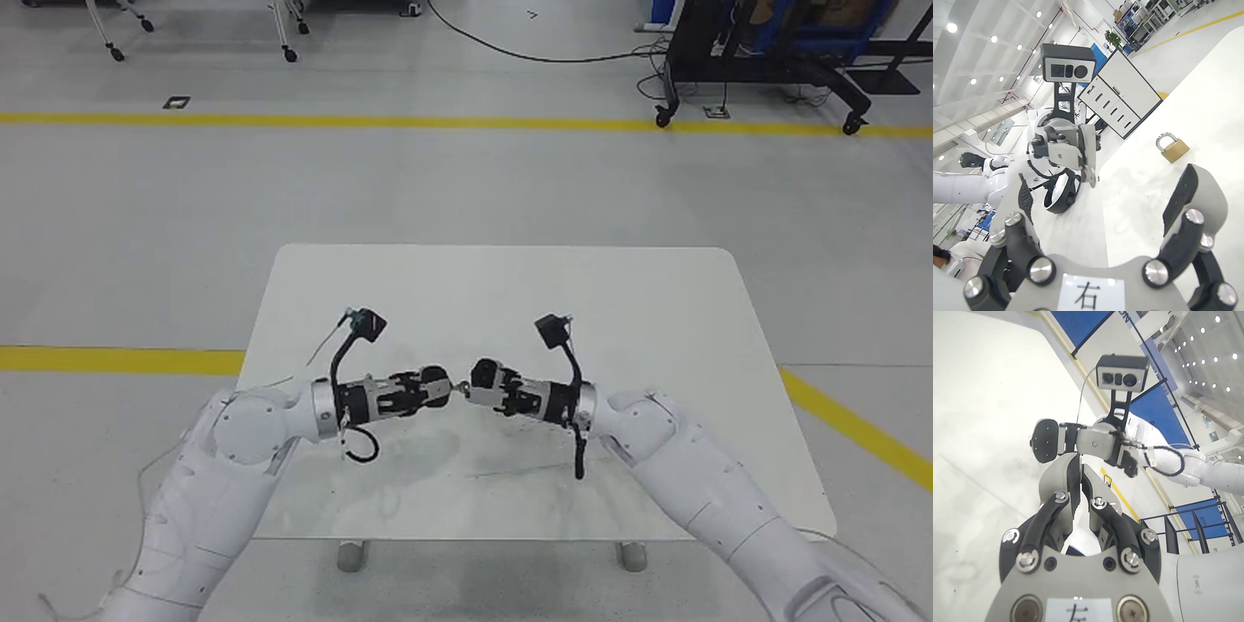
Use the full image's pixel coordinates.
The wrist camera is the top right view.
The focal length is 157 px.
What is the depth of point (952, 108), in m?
3.991
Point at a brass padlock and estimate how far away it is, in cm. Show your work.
Location: (1173, 150)
Opposite edges: (1162, 155), (1178, 138)
Apparent size = √((1178 − 1162)² + (155 − 138)²) = 23 px
Actual size ≈ 4.3 cm
Distance from the camera = focal length × actual size ÷ apparent size = 157 × 4.3 ÷ 23 = 29.4 cm
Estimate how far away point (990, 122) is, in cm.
520.0
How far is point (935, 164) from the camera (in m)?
3.902
